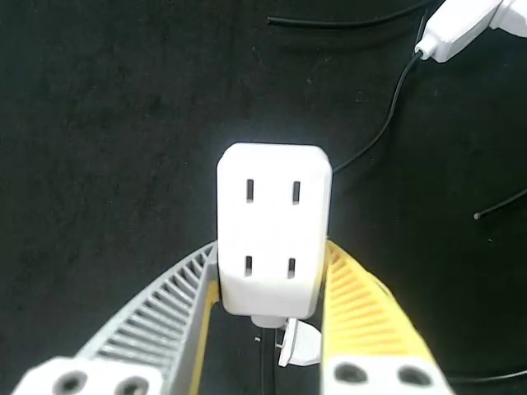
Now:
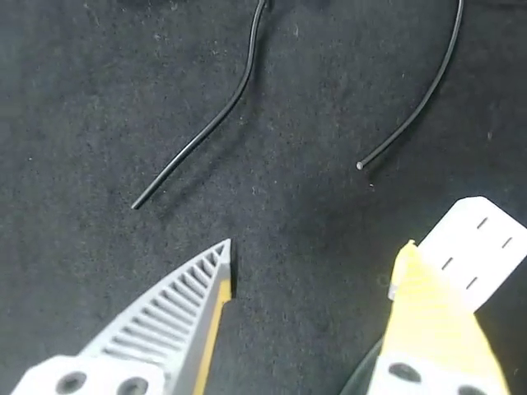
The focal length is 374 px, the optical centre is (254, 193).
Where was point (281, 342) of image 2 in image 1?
hidden
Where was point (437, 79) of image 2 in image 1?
out of view
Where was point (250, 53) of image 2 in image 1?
[390, 105]
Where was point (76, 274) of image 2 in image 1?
hidden
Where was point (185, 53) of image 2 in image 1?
[331, 98]
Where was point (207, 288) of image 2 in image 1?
on the gripper
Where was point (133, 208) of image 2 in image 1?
hidden
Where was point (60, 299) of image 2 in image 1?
hidden
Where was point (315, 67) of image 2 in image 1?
[449, 126]
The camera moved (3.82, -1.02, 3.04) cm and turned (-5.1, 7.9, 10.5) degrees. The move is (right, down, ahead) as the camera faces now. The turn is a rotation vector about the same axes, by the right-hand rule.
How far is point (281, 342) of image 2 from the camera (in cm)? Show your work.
In image 1: hidden, so can't triangulate
Estimated depth ≈ 17.1 cm
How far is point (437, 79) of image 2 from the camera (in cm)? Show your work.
In image 1: out of view, so can't triangulate
Estimated depth ≈ 17.9 cm
